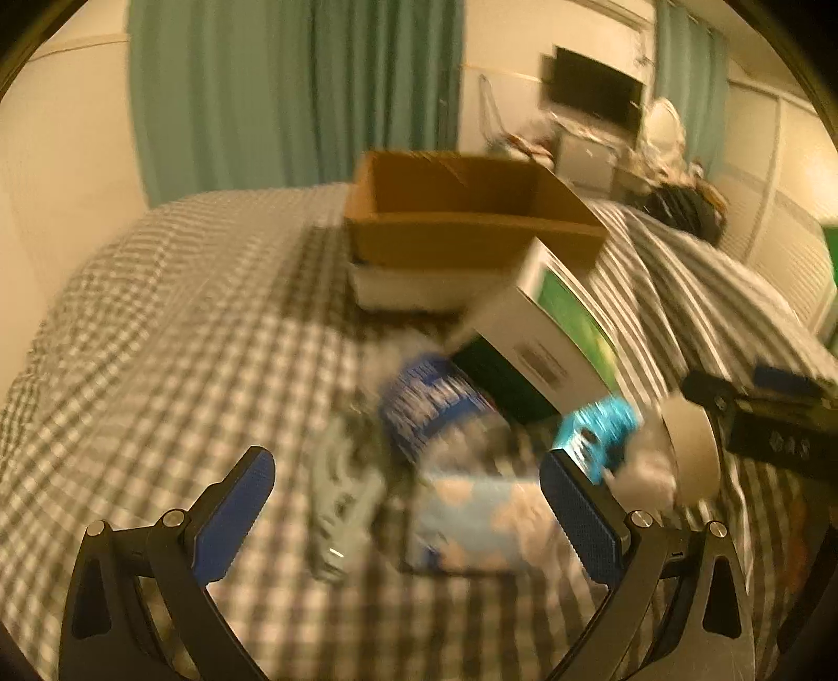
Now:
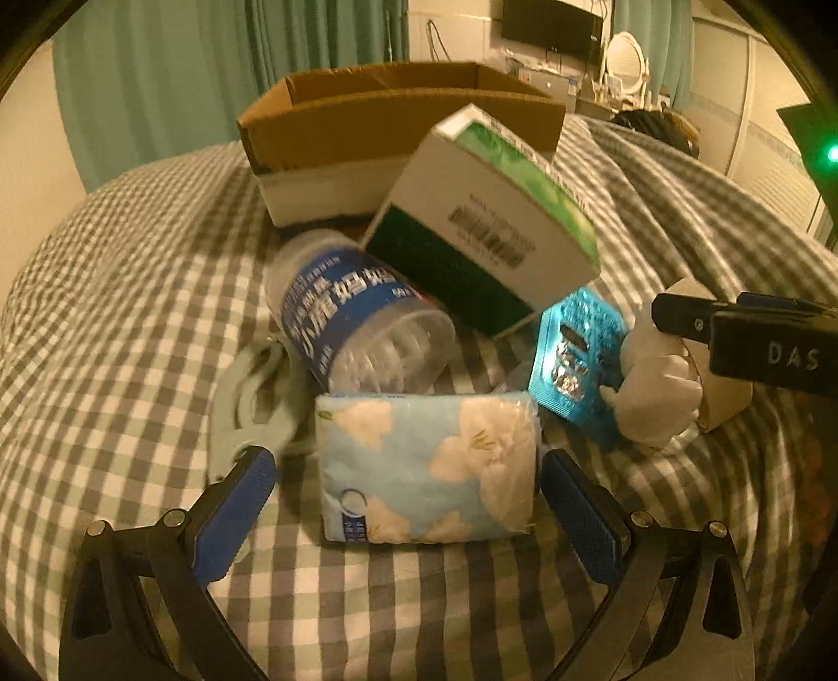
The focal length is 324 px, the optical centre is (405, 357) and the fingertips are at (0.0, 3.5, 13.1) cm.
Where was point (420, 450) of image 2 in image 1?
[484, 511]
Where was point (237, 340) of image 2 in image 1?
[327, 406]
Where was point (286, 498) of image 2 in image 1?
[373, 536]
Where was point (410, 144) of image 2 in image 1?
[484, 263]
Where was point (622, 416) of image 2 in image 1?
[614, 492]
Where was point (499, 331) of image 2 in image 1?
[532, 422]
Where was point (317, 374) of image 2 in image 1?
[405, 448]
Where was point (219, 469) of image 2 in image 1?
[322, 511]
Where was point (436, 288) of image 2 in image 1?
[494, 390]
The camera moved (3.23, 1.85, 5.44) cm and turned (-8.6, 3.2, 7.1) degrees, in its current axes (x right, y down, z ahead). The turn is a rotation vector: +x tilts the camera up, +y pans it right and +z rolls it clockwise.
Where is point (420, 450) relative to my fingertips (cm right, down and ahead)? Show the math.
Match in image 1: (484, 511)
Lens distortion: too large to triangulate
Depth ≈ 9.6 cm
Right of the camera = (x - centre x) × depth / focal length = (420 - 405) × 9.6 / 324 = 0.4 cm
Down from the camera = (y - centre y) × depth / focal length = (450 - 357) × 9.6 / 324 = 2.8 cm
Offset = (right, down, depth) - fingertips = (0.4, 2.8, 9.6) - (0.0, 3.5, 13.1) = (0.4, -0.7, -3.5) cm
If I closed now, would that point be between the fingertips? maybe
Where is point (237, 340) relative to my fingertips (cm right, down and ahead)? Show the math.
Match in image 1: (327, 406)
Lens distortion: too large to triangulate
Depth ≈ 16.8 cm
Right of the camera ≈ -9.6 cm
Down from the camera ≈ -1.0 cm
Offset = (right, down, depth) - fingertips = (-9.6, -1.0, 16.8) - (0.0, 3.5, 13.1) = (-9.6, -4.5, 3.7) cm
If I closed now, would that point be between the fingertips? no
